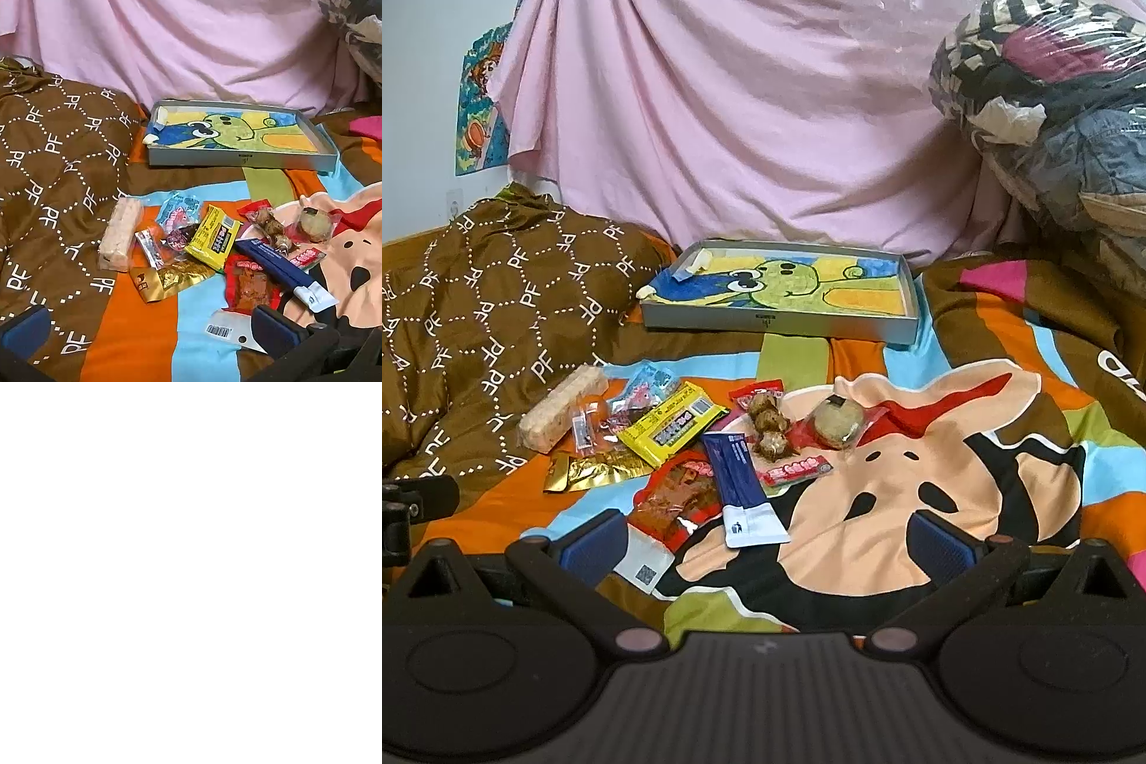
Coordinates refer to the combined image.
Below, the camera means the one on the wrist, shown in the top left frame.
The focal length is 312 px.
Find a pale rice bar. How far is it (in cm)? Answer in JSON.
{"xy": [120, 233], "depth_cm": 37.4}
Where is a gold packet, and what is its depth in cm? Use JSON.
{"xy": [168, 281], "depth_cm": 35.0}
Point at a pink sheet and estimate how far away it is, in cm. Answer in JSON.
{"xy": [168, 21], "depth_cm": 59.5}
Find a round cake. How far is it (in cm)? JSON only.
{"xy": [314, 225], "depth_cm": 40.8}
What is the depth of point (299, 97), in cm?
64.5
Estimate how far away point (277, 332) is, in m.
0.108
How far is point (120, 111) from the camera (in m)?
0.533
